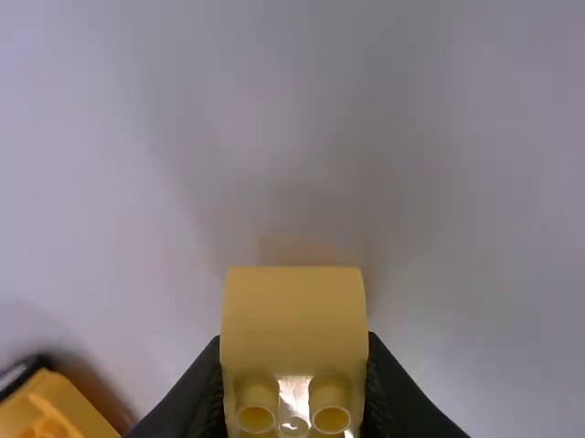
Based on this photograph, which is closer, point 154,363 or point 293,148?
point 293,148

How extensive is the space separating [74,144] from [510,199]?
0.11m

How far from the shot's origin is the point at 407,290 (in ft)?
0.31

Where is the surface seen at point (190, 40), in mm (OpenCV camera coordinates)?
(-23, -40, 78)

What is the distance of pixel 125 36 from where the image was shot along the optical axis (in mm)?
80

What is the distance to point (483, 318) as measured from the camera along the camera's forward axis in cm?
9.4

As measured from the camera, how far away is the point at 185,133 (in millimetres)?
88

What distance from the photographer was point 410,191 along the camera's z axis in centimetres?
8.3

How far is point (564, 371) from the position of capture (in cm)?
9.7

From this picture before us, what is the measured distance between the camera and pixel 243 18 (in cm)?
7.4

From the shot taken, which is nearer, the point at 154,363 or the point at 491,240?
the point at 491,240

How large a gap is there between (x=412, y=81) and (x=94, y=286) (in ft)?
0.37

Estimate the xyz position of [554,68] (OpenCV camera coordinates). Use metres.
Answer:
(0.050, -0.029, 0.068)

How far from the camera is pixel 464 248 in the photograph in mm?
87

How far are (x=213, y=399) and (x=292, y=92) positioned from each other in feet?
0.21

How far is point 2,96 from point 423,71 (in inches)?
4.13

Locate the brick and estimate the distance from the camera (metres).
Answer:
[294, 319], 0.077 metres
